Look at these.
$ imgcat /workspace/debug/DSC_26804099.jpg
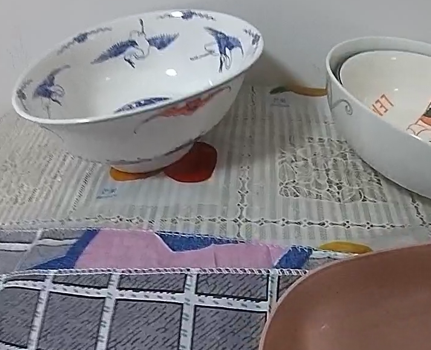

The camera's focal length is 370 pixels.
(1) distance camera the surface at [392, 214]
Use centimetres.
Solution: 23.2 cm
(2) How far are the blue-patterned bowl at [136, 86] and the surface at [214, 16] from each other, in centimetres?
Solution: 9.1 cm
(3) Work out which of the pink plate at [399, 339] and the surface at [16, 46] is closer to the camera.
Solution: The pink plate at [399, 339]
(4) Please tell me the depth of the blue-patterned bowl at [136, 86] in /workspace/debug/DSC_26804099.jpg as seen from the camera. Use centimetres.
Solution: 33.3 cm
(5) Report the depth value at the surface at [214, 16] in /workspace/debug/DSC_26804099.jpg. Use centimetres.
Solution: 30.5 cm
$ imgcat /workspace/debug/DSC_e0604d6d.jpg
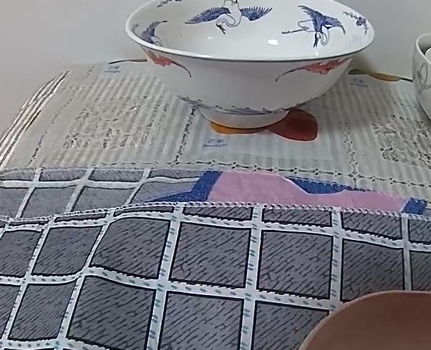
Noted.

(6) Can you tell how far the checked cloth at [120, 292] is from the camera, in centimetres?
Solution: 17.0 cm
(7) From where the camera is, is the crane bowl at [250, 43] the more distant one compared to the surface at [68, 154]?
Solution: Yes
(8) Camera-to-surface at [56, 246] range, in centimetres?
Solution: 20.0 cm
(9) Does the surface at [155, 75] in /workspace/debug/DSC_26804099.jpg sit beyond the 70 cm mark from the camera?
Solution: No
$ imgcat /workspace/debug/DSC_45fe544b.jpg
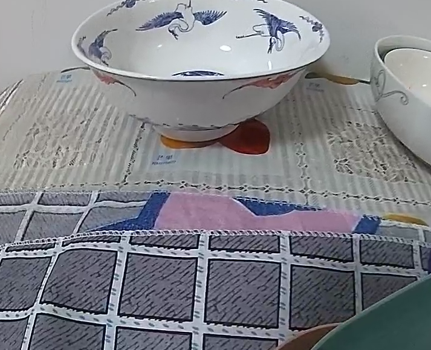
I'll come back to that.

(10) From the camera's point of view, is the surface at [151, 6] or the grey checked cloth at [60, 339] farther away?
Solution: The surface at [151, 6]
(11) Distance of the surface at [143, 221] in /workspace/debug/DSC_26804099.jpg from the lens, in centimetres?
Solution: 24.2 cm
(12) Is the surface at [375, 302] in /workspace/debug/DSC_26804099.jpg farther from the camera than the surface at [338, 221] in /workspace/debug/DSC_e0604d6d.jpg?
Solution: No
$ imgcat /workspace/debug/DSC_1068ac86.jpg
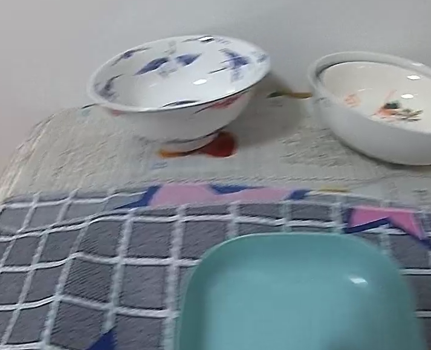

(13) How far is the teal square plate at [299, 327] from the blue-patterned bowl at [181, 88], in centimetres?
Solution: 32.4 cm
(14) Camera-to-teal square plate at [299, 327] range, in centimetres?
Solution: 21.6 cm
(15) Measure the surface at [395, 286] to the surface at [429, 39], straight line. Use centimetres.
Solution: 38.6 cm
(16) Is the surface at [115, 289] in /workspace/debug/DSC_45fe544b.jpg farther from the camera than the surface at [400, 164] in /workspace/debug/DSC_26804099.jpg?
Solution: No
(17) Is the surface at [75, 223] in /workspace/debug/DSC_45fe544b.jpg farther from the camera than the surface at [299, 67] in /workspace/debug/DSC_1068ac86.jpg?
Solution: No
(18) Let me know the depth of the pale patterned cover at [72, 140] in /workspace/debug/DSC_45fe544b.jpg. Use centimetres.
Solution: 28.4 cm
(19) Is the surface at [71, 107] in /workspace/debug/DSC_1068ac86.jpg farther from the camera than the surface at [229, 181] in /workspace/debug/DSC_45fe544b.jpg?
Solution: Yes
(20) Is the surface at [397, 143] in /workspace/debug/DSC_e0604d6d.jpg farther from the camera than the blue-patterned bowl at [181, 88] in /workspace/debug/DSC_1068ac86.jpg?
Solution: No
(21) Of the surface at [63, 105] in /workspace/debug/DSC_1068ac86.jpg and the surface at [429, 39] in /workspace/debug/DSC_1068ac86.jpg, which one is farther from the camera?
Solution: The surface at [63, 105] in /workspace/debug/DSC_1068ac86.jpg
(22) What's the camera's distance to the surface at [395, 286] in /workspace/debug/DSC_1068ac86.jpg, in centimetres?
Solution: 20.1 cm
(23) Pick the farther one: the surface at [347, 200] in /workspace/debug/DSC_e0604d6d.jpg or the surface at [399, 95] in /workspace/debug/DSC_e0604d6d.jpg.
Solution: The surface at [399, 95] in /workspace/debug/DSC_e0604d6d.jpg
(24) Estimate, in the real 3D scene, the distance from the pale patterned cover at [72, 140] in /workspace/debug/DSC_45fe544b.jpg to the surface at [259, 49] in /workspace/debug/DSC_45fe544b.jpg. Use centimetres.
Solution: 17.2 cm
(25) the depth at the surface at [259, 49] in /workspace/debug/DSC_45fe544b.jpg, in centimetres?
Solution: 31.8 cm
